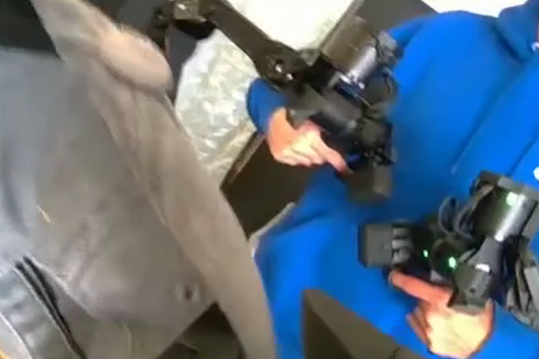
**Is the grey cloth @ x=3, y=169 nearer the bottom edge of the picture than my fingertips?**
no

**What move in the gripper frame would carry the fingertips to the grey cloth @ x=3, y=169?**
9.0 centimeters to the left; 2.6 centimeters up; 4.6 centimeters forward

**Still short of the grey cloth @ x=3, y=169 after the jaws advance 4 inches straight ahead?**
no

